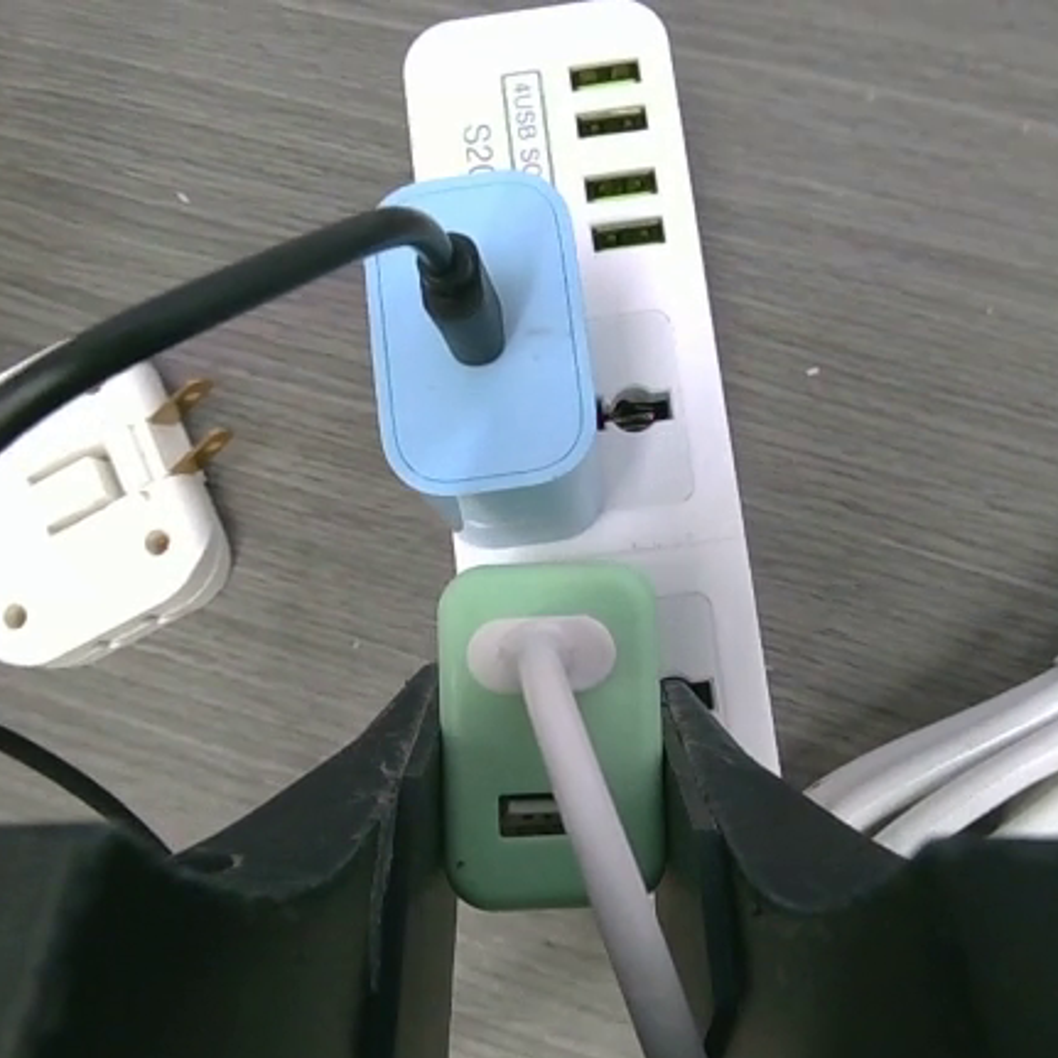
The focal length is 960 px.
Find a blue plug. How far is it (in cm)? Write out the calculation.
Pixel: (492, 440)
Endpoints: (374, 373), (588, 349)
Apparent span = √((588 − 374)² + (373 − 349)²) = 215 px
Real span ≈ 2.7 cm
Distance from the camera = focal length × real span ÷ apparent span = 960 × 2.7 ÷ 215 = 12.1 cm
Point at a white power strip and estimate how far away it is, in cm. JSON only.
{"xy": [558, 96], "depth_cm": 18.0}
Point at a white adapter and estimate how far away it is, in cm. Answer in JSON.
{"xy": [89, 538], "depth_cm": 20.6}
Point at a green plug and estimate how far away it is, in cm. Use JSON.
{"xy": [509, 848], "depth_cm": 10.9}
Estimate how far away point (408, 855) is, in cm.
9.7
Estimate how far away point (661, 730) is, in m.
0.124
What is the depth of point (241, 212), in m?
0.228
